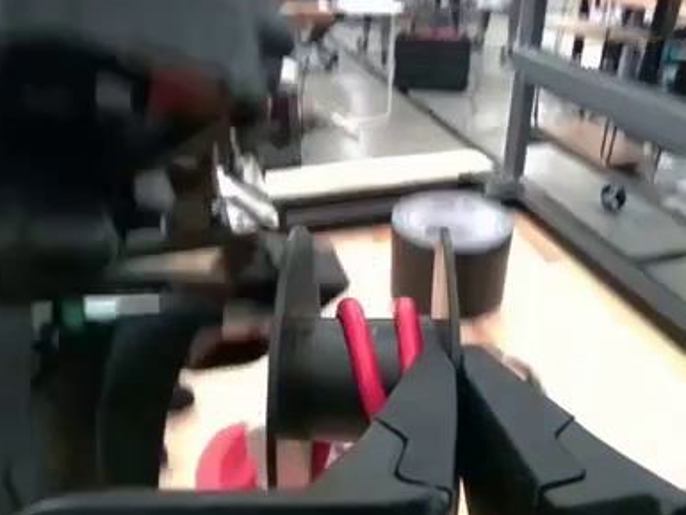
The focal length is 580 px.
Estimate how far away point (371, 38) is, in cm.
449.3
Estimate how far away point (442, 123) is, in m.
3.524
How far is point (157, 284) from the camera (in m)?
0.135
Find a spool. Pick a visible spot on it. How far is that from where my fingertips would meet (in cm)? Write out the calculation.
Where the fingertips would meet: pixel (454, 369), depth ≈ 10.9 cm
Spool: pixel (462, 212), depth ≈ 52.4 cm
Ahead = object depth − fingertip depth = 52.4 − 10.9 = 41.5 cm
Right of the fingertips ≈ 4.7 cm
Down from the fingertips ≈ -7.2 cm
Distance = √(ahead² + right² + down²) = √(41.5² + 4.7² + (-7.2)²) = 42.4 cm
